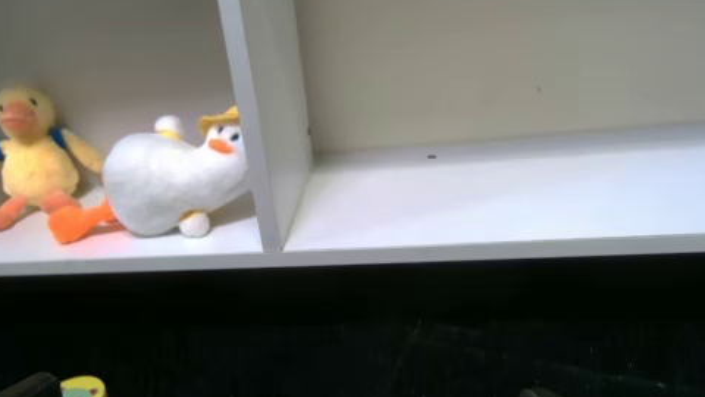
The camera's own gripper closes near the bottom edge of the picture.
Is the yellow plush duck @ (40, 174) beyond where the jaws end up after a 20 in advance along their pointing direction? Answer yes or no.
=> no
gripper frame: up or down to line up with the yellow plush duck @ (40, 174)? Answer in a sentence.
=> For pointing at the yellow plush duck @ (40, 174), the required vertical shift in the end effector's frame is down.
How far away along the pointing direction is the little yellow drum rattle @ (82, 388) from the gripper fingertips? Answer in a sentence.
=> The gripper's remaining advance to be level with the little yellow drum rattle @ (82, 388) is 18 cm.
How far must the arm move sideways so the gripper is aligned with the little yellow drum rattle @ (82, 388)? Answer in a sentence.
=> In the left-right direction, the little yellow drum rattle @ (82, 388) is displaced from the claw by 16 cm to the left.
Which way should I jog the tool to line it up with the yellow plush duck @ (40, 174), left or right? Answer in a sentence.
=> With respect to the fingers, the yellow plush duck @ (40, 174) is located on the left.
